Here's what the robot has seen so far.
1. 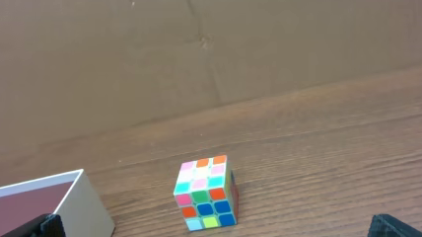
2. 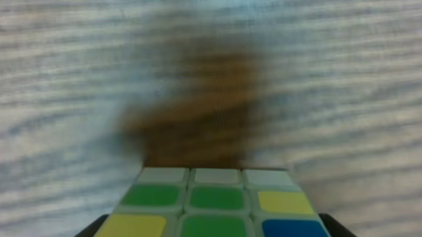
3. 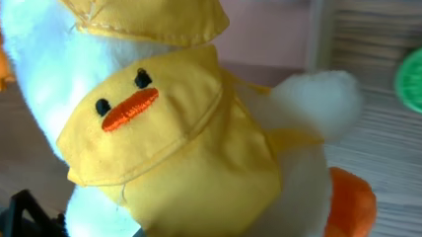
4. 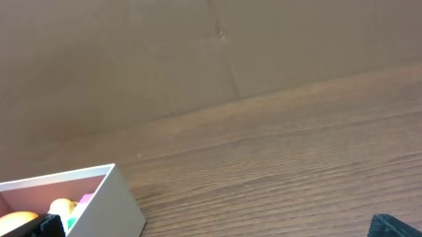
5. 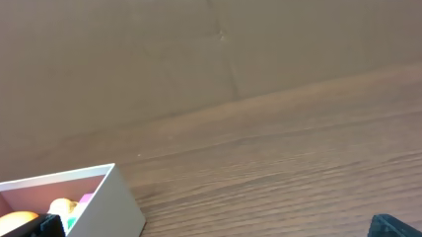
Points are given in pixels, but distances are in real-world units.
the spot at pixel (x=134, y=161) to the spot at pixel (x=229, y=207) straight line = 23.3 cm
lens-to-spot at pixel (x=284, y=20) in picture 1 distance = 55.1 cm
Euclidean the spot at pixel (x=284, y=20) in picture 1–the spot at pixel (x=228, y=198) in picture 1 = 34.8 cm
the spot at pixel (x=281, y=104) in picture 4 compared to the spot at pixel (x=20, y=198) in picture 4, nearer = the spot at pixel (x=20, y=198) in picture 4
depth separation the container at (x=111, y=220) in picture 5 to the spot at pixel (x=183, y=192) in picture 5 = 9.5 cm
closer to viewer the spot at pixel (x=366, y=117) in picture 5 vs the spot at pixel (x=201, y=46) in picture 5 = the spot at pixel (x=366, y=117) in picture 5
